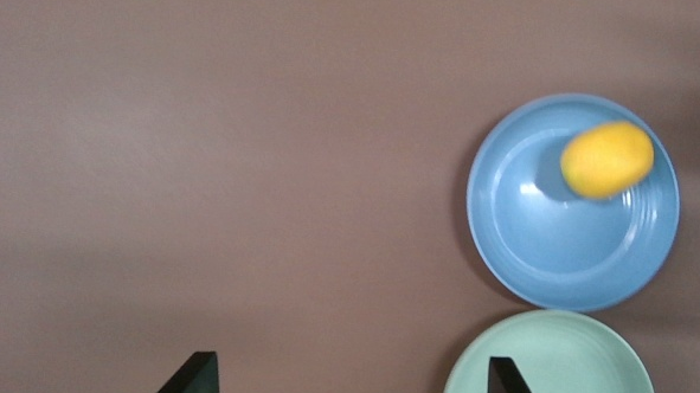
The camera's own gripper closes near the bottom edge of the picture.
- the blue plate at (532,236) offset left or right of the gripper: 15cm right
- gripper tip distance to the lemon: 27cm
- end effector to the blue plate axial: 27cm
